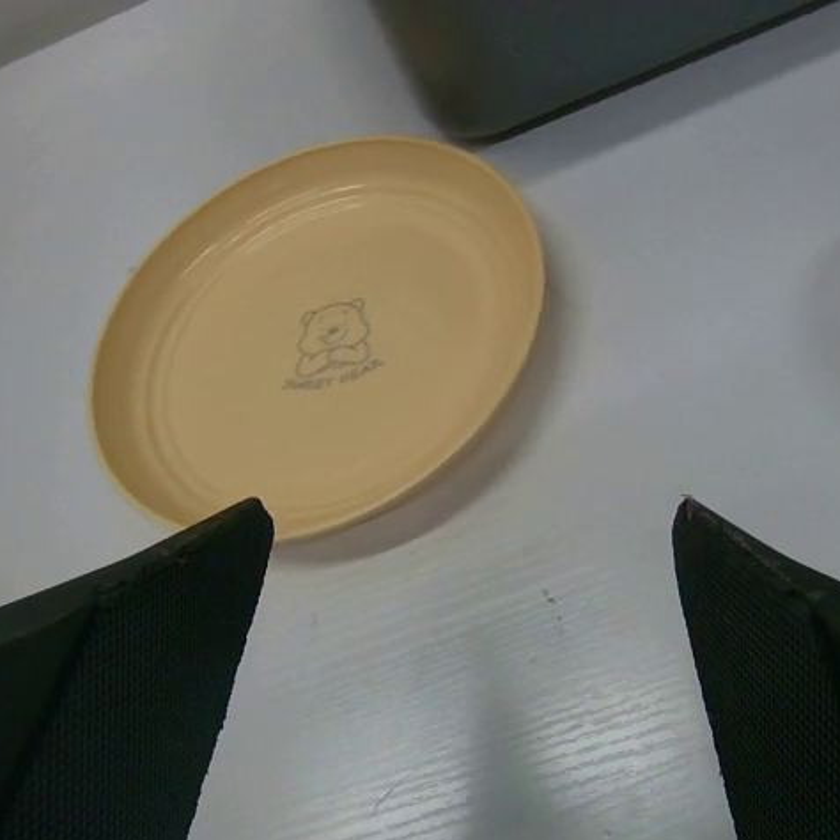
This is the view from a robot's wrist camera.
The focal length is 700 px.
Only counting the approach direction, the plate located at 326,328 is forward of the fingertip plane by 5.7 inches.
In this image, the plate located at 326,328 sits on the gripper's left.
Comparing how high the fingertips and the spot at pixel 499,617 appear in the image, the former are higher.
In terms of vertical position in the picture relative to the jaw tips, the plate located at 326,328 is further up.
